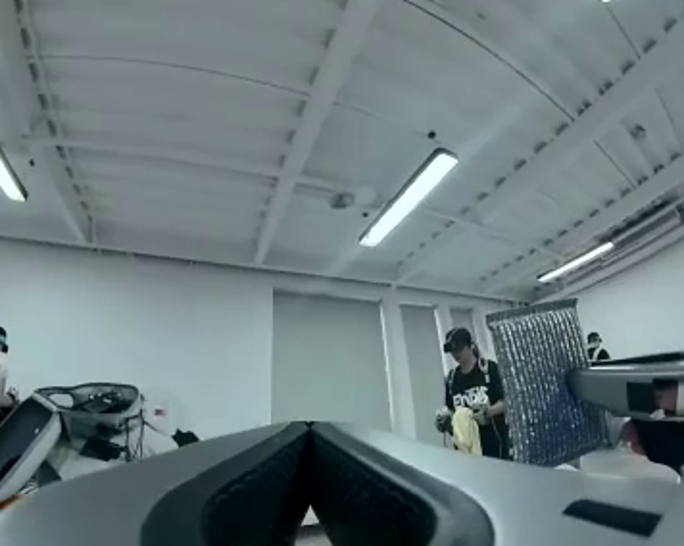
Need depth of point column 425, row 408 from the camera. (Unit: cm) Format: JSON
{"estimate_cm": 347.2}
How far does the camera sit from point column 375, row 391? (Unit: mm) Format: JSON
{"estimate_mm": 3324}
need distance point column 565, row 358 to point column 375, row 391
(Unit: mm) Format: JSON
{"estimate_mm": 3411}
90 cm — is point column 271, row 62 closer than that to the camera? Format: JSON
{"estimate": false}
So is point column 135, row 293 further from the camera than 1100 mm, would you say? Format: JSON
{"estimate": true}
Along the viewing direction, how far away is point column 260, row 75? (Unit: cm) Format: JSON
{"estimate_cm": 143.4}
